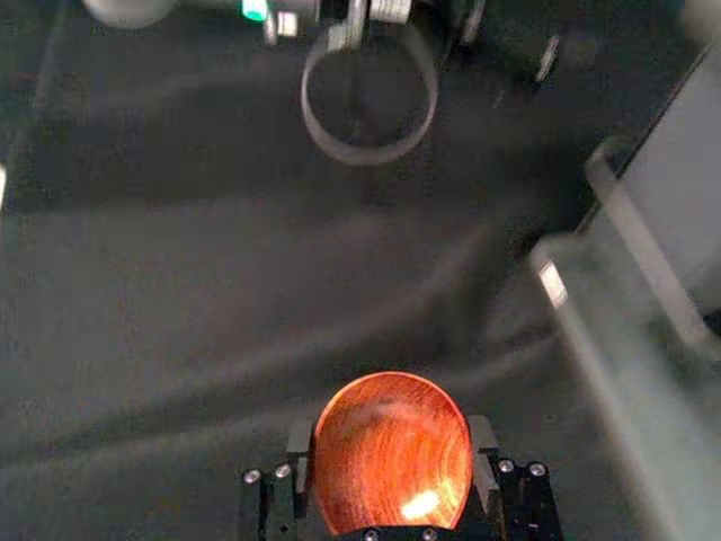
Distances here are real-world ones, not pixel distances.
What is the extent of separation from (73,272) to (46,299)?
21 mm

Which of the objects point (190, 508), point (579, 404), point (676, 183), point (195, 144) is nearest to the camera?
point (676, 183)

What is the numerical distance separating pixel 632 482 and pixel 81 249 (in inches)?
13.10

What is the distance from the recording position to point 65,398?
228 mm

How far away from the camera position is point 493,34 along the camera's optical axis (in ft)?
0.781

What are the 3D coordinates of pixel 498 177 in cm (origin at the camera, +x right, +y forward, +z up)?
(9.8, 31.4, 6.7)

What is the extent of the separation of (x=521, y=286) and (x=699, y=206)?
0.109 metres

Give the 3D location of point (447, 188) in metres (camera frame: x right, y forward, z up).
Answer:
(0.061, 0.309, 0.058)

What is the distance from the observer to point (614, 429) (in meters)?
0.218

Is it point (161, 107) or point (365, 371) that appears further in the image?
point (161, 107)

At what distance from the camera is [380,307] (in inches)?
10.35

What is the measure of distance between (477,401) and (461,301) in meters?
0.059

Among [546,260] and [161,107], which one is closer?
[546,260]

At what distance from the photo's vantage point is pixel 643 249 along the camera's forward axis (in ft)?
0.644

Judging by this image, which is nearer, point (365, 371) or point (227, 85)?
point (365, 371)

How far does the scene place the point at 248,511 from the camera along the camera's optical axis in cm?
12.3

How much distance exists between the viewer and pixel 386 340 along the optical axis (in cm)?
25.3

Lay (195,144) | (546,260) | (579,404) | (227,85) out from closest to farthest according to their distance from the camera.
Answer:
(579,404) < (546,260) < (195,144) < (227,85)

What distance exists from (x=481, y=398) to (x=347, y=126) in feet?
0.726

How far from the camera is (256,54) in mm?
391

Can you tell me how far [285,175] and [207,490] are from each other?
20.4cm

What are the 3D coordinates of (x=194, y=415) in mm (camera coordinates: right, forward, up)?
(-85, 227, -74)

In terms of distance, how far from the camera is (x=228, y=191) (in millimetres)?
308
